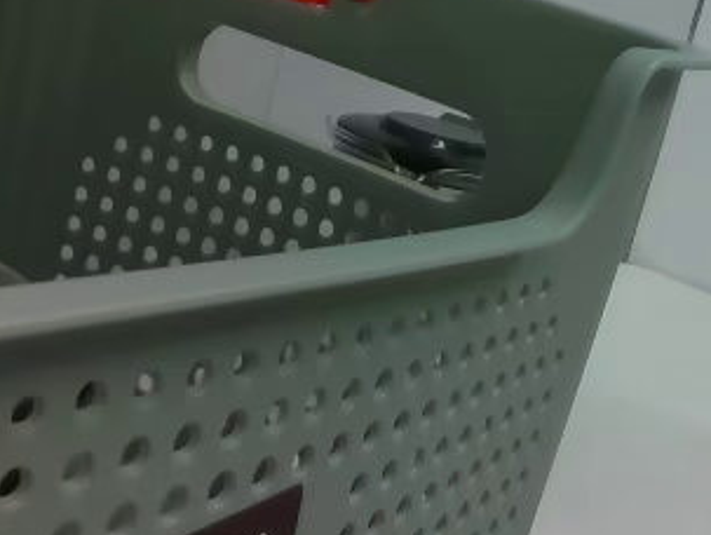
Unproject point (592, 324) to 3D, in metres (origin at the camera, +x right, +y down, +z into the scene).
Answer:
(0.056, 0.014, 0.336)

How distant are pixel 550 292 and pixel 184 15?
0.19 metres

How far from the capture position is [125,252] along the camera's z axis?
0.46 m

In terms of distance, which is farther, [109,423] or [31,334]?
[109,423]

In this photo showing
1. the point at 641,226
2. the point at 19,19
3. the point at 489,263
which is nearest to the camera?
the point at 489,263

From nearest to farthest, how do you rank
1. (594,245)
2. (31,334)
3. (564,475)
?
(31,334) < (594,245) < (564,475)

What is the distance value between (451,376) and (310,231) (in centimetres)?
15.7

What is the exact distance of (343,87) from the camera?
64.6cm

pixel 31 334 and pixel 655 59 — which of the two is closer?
pixel 31 334

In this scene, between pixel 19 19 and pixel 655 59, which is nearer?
pixel 655 59

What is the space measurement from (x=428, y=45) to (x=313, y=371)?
18.5 centimetres

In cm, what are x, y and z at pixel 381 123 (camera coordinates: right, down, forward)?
(1.0, -5.7, 55.8)

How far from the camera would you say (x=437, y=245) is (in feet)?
0.80

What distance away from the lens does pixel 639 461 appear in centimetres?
61.1

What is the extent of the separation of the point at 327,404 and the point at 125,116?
23.8 centimetres

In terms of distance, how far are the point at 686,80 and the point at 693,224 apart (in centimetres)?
9.3

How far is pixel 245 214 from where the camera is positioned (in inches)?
17.32

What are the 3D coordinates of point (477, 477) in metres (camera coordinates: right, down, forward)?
(0.026, 0.045, 0.309)

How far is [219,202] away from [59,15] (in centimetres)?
8.0

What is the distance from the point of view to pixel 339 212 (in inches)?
16.66

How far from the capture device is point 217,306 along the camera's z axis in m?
0.20

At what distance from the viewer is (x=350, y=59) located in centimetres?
41.6

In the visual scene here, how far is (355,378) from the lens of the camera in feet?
0.81
